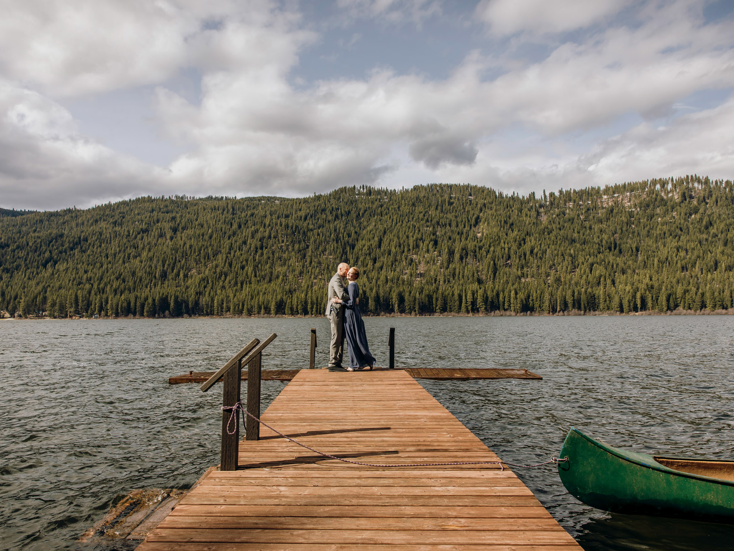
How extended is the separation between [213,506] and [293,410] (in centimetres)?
494

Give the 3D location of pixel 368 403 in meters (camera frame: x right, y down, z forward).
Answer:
(0.02, 3.02, 10.47)

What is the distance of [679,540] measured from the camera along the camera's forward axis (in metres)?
7.42

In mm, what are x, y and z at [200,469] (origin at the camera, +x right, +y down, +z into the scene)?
(-3905, 4557, 10292)

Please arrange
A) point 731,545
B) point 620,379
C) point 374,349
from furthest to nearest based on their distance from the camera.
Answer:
1. point 374,349
2. point 620,379
3. point 731,545

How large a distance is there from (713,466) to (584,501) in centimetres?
240

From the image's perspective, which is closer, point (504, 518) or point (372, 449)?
point (504, 518)

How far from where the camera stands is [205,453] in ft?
37.9

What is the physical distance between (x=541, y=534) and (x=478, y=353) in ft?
109

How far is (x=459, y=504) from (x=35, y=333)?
287 feet

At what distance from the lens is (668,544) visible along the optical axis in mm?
7319

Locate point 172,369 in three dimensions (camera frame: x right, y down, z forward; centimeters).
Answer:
(-1242, 603, 2791)

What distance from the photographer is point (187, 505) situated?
16.0 ft

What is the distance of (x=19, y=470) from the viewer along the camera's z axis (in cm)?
1049

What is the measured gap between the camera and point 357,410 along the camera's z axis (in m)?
9.76

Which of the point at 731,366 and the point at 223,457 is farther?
the point at 731,366

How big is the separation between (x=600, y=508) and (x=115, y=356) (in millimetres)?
38402

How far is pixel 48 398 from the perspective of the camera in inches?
757

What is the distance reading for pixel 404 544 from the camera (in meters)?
4.05

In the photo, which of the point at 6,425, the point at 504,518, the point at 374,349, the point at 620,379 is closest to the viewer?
the point at 504,518

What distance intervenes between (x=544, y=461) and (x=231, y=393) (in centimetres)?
872

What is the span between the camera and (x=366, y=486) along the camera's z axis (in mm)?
5480

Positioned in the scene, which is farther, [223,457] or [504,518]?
[223,457]
